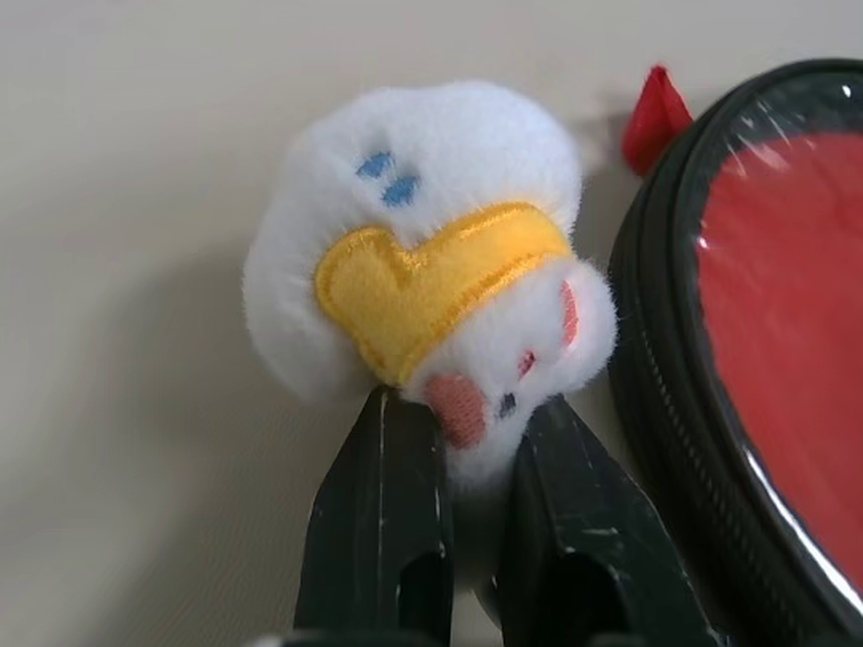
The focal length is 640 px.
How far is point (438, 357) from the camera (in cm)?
7.3
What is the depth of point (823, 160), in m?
0.154
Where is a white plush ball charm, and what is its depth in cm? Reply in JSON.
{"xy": [427, 265], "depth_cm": 7.6}
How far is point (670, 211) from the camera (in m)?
0.123
